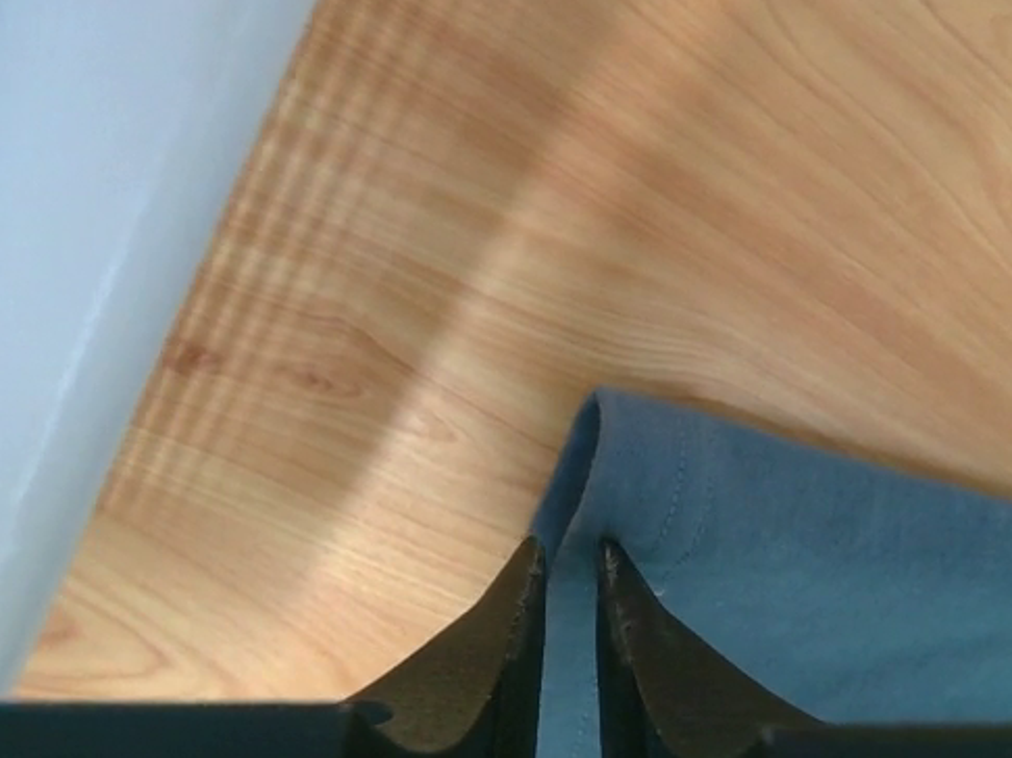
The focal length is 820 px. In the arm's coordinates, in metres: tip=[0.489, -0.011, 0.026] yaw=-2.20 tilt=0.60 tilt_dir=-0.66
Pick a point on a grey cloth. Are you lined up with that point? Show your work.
Grey cloth: pixel (875, 592)
Going straight down, the gripper lands at: (569, 542)
Error right in the image ~ 0.062 m
Error up in the image ~ -0.012 m
Image right, in the arm's axes = (cos(yaw), sin(yaw)) = (cos(-2.20), sin(-2.20)) = (-0.589, -0.808)
Image up, in the arm's axes = (-sin(yaw), cos(yaw)) = (0.808, -0.589)
Move = error right * image right + error up * image up = 0.062 * (-0.589, -0.808) + (-0.012) * (0.808, -0.589) = (-0.046, -0.043) m
New position = tip + move = (0.489, -0.011) + (-0.046, -0.043) = (0.443, -0.054) m
Distance to move = sqrt((-0.046)**2 + (-0.043)**2) = 0.063 m
Lined up (within 0.02 m)? 0.063 >= 0.02, so no
